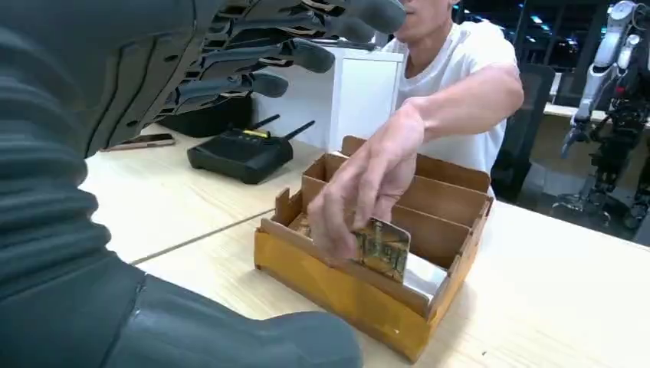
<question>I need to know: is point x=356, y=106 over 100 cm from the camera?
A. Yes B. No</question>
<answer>B.</answer>
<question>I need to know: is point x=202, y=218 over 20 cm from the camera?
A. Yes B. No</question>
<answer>A.</answer>
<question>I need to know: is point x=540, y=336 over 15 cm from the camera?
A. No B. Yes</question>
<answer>B.</answer>
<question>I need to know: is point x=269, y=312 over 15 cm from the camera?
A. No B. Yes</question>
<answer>B.</answer>
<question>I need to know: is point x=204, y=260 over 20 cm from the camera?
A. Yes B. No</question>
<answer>A.</answer>
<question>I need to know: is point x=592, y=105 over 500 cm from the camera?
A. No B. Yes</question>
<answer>A.</answer>
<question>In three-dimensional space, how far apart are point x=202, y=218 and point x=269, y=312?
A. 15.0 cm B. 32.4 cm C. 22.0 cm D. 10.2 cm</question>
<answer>C.</answer>
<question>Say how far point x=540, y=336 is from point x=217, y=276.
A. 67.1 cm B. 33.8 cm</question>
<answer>B.</answer>
